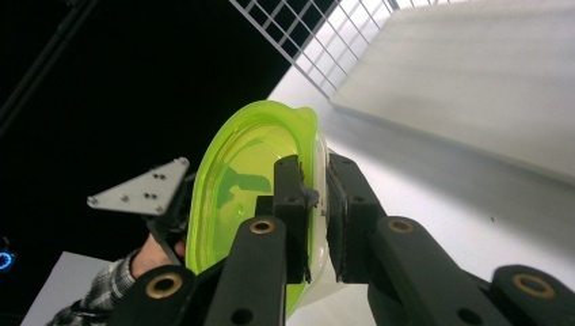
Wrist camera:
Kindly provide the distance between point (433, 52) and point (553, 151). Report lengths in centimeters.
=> approximately 15.7 cm
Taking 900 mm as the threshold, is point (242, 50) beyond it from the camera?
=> yes
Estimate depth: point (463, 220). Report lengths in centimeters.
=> approximately 22.2 cm
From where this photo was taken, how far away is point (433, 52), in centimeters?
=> approximately 30.3 cm
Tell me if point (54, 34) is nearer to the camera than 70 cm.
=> no
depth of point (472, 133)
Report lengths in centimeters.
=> approximately 23.3 cm
